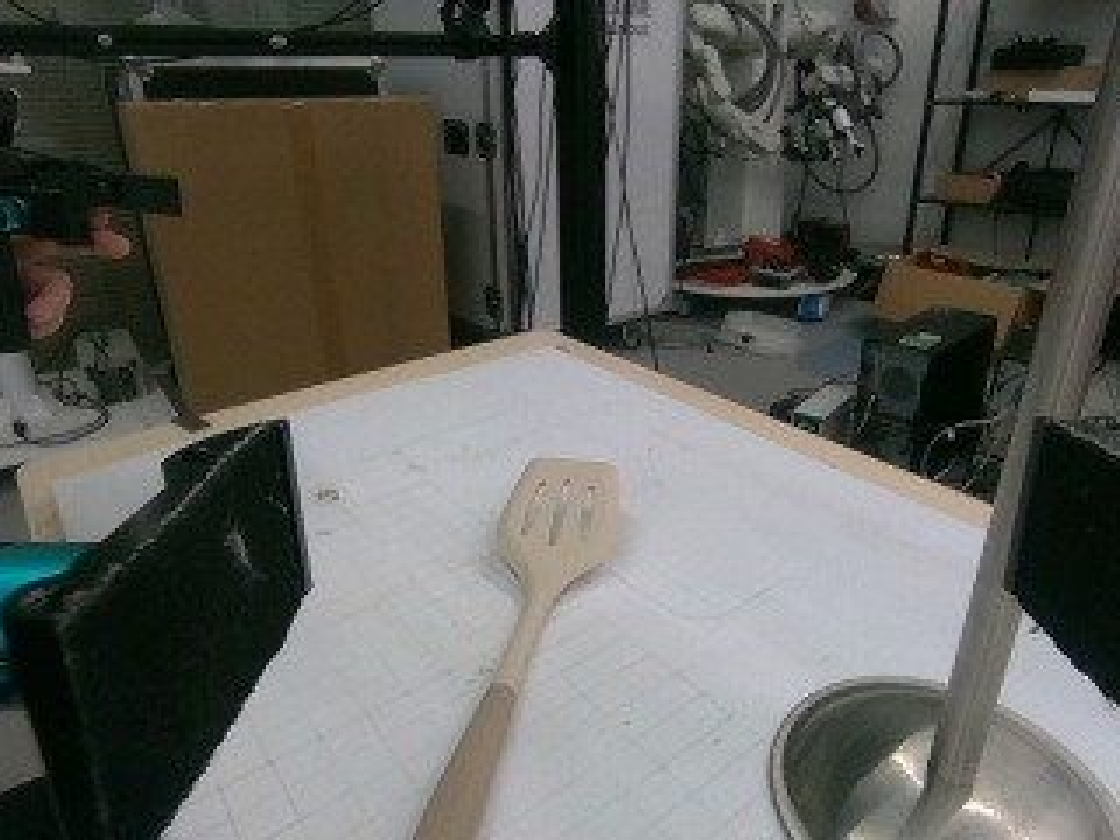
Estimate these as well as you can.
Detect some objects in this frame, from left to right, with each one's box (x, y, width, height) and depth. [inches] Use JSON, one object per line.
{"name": "large cardboard box", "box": [122, 98, 326, 315], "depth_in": 77.6}
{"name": "beige slotted spatula", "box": [416, 458, 204, 382], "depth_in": 19.7}
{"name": "black computer tower", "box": [854, 308, 144, 168], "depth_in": 67.2}
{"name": "large cardboard box", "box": [875, 259, 168, 98], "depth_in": 102.6}

